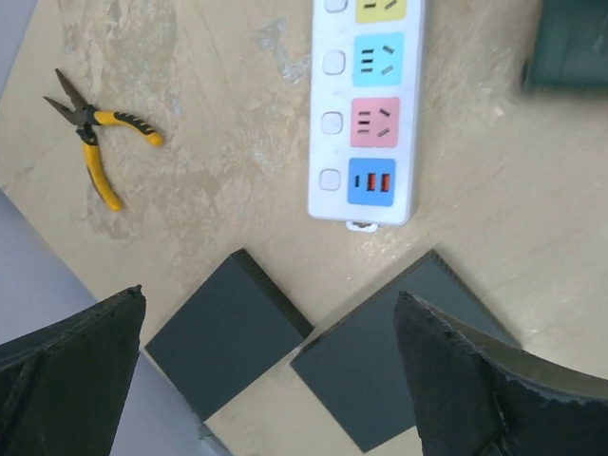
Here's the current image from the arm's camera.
From the camera's view, is my hand to the right of the white power strip? (yes/no) no
Is a 10 centimetres forward movement of the gripper going to overshoot the white power strip with the fingertips? (yes/no) no
